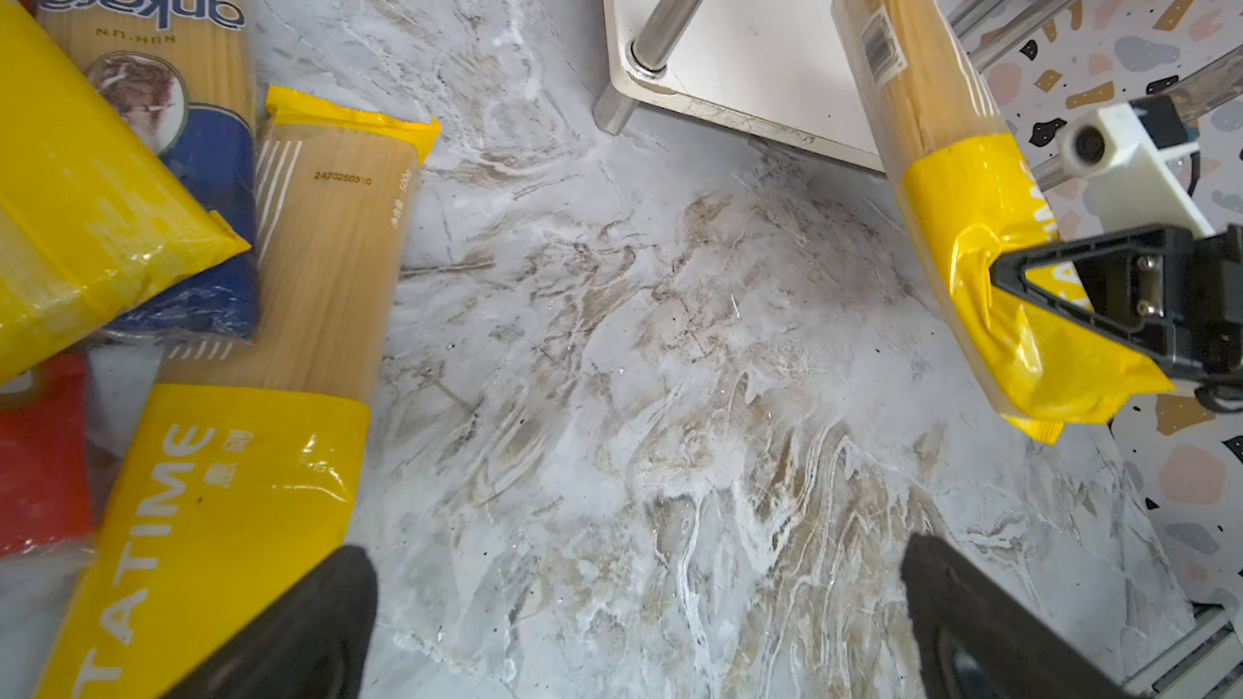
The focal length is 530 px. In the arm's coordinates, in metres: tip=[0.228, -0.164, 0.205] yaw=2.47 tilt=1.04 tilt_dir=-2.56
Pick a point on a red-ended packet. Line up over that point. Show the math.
Red-ended packet: pixel (13, 493)
Where the gripper would land: (435, 586)
Gap right in the image: about -0.144 m
Gap up in the image: about 0.027 m
Image right, in the arm's axes = (cos(yaw), sin(yaw)) = (cos(2.47), sin(2.47)) = (-0.783, 0.622)
Image up, in the arm's axes = (-sin(yaw), cos(yaw)) = (-0.622, -0.783)
Move = gap right * image right + gap up * image up = -0.144 * (-0.783, 0.622) + 0.027 * (-0.622, -0.783) = (0.096, -0.111) m
New position = tip + move = (0.228, -0.164) + (0.096, -0.111) = (0.324, -0.275) m
Distance to move = sqrt(0.096^2 + (-0.111)^2) = 0.147 m
Lined up to begin with (within 0.02 m)? 0.147 >= 0.02, so no
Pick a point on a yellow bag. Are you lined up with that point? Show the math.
Yellow bag: pixel (1056, 374)
Where the gripper would land: (435, 586)
Gap right in the image: about 0.231 m
Gap up in the image: about 0.078 m
Image right, in the arm's axes = (cos(yaw), sin(yaw)) = (cos(2.47), sin(2.47)) = (-0.783, 0.622)
Image up, in the arm's axes = (-sin(yaw), cos(yaw)) = (-0.622, -0.783)
Move = gap right * image right + gap up * image up = 0.231 * (-0.783, 0.622) + 0.078 * (-0.622, -0.783) = (-0.229, 0.083) m
New position = tip + move = (0.228, -0.164) + (-0.229, 0.083) = (-0.001, -0.081) m
Distance to move = sqrt((-0.229)^2 + 0.083^2) = 0.244 m
Lined up (within 0.02 m)? 0.244 >= 0.02, so no
